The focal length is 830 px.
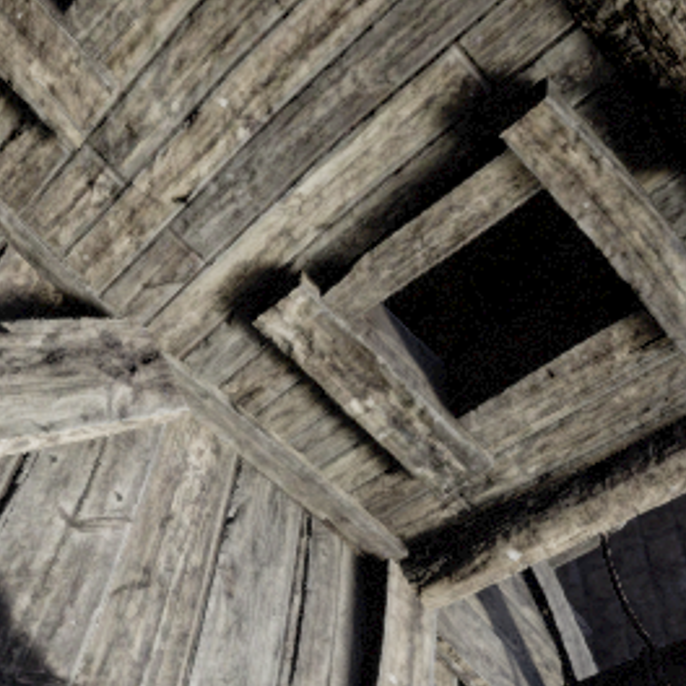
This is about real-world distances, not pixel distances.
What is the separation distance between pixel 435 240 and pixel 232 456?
145 centimetres

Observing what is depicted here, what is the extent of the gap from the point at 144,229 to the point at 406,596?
246 centimetres

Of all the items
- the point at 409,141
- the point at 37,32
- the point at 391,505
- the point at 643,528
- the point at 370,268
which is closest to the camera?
the point at 37,32

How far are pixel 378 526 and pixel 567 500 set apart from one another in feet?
3.04

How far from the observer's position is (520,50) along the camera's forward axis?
3184 mm

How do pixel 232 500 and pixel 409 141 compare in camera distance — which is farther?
pixel 232 500

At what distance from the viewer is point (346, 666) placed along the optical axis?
13.4ft

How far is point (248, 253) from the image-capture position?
357 centimetres

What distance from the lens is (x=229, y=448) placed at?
13.6ft

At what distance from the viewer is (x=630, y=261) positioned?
138 inches

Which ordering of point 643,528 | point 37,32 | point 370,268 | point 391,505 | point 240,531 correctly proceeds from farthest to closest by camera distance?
point 643,528 > point 391,505 > point 240,531 > point 370,268 > point 37,32

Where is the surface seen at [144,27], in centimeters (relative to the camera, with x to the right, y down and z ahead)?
(-75, -115, 310)

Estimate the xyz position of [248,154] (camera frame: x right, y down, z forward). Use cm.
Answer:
(-40, -73, 334)

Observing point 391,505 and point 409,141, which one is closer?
point 409,141

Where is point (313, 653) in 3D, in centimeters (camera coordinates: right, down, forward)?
(-16, 147, 387)

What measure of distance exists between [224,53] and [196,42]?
0.11 metres

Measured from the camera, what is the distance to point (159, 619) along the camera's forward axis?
10.4 feet

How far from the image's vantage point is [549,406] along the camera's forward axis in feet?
13.1

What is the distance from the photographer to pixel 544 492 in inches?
171

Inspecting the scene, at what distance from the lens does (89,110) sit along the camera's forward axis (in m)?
3.13

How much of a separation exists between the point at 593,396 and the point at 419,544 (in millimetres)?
1241

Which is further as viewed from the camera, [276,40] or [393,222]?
[393,222]

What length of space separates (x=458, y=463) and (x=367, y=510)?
64 cm
